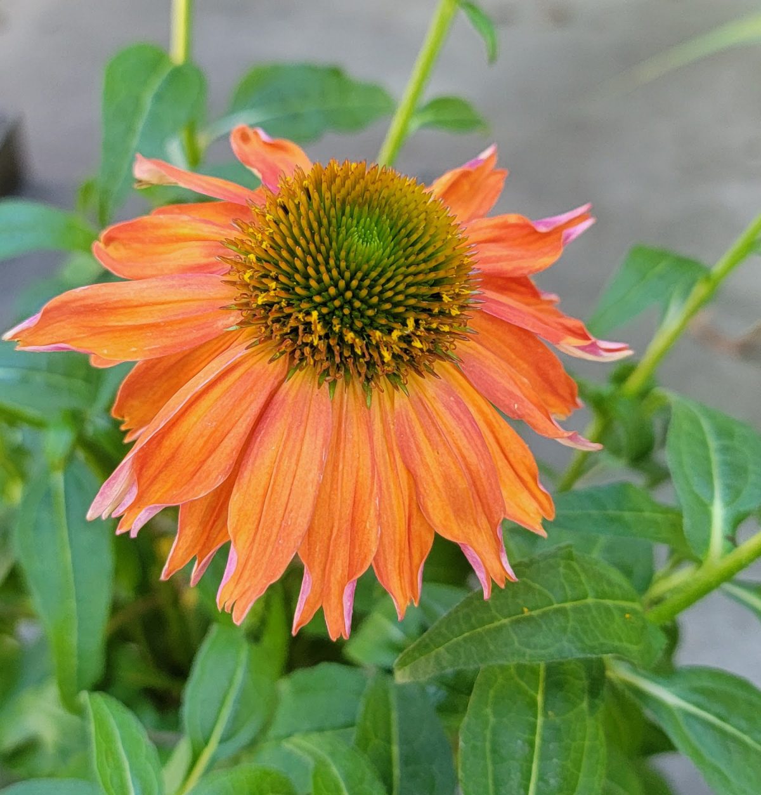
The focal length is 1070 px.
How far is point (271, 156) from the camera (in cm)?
16.3
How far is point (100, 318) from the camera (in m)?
0.137
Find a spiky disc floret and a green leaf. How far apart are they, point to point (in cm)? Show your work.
Spiky disc floret: pixel (354, 273), depth ≈ 15.3 cm
Green leaf: pixel (538, 621), depth ≈ 13.4 cm
Gap across the image ≈ 5.2 cm
Depth gap = 15.3 − 13.4 = 1.9 cm
Straight-line distance = √(gap across the image² + depth gap²) = √(5.2² + 1.9²) = 5.5 cm
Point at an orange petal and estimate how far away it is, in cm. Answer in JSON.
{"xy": [340, 518], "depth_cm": 13.7}
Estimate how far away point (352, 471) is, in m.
0.140
